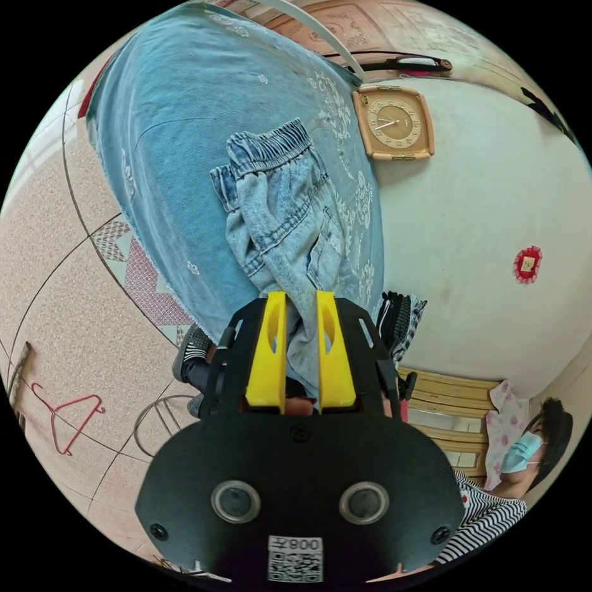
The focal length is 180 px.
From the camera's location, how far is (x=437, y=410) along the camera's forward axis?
1333 millimetres

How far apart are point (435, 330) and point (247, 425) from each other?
1.913 metres

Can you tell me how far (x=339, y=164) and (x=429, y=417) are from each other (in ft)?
7.870

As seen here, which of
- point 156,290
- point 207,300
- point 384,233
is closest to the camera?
point 207,300

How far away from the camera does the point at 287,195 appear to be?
0.220 metres

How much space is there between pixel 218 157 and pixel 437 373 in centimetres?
264.9

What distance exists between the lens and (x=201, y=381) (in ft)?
1.817

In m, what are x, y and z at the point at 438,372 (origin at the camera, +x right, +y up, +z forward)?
(1.801, -0.965, 1.680)

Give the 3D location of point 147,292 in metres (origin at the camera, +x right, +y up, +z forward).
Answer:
(-0.601, 0.016, 0.574)

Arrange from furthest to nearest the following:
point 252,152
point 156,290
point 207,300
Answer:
1. point 156,290
2. point 207,300
3. point 252,152

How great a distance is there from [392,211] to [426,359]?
5.689 ft

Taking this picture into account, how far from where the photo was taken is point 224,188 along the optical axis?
17.2 centimetres

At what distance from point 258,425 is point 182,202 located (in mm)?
235

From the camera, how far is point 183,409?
2.421ft

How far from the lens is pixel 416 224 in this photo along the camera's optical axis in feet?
3.118

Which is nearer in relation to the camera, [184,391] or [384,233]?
[184,391]

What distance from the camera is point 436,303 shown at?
1.209 meters

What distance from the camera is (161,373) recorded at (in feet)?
2.114

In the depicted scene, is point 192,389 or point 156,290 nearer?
point 156,290

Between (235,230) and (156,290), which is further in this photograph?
(156,290)

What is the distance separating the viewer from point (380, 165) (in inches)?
32.79

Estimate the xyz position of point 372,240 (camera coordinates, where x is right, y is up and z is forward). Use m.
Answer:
(0.412, 0.299, 0.883)

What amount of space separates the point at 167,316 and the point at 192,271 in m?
0.589
